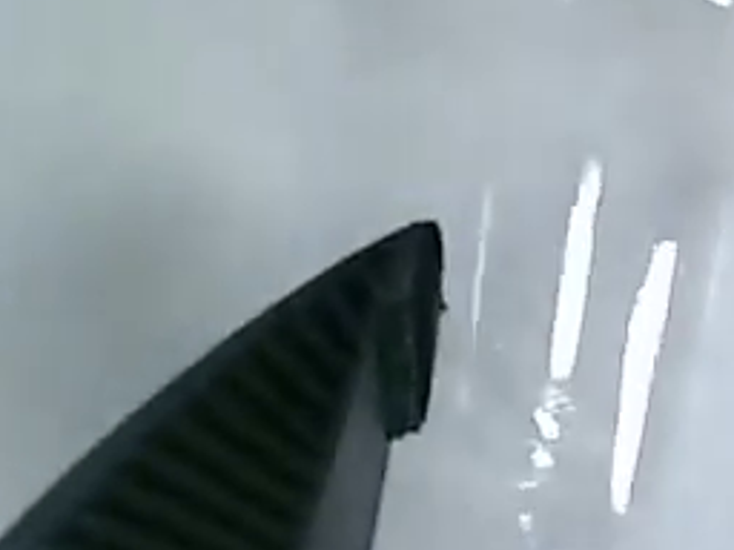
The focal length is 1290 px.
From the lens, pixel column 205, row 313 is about 189 millimetres away.
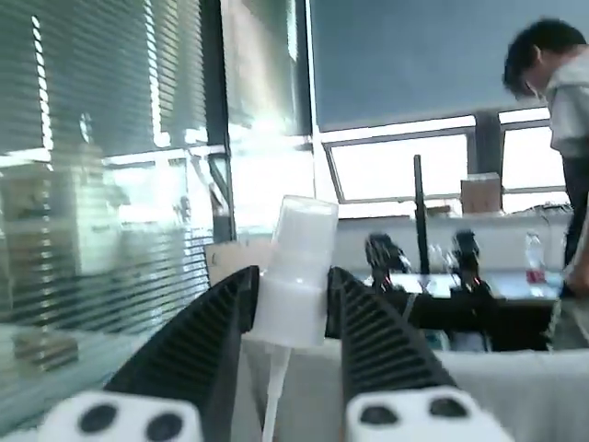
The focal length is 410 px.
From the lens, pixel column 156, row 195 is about 1199 millimetres away.
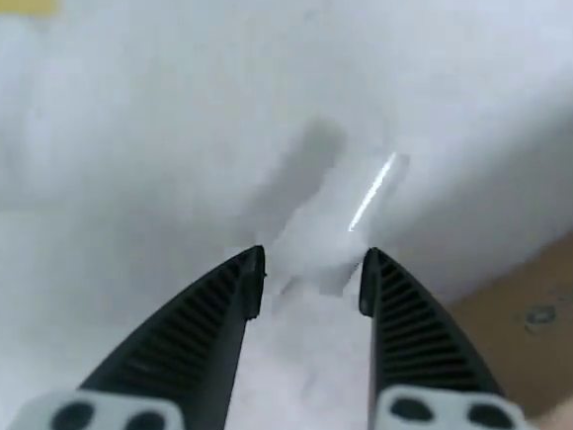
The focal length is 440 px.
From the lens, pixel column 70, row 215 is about 141 millimetres away.
